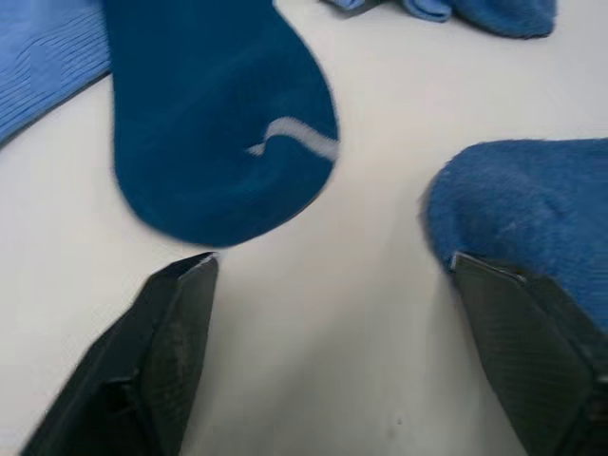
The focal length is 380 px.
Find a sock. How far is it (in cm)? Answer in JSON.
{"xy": [226, 127], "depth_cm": 12.2}
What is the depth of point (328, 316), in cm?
9.5
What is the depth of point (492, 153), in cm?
11.7
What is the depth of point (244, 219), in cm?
10.5
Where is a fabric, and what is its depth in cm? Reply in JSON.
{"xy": [522, 203], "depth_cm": 9.8}
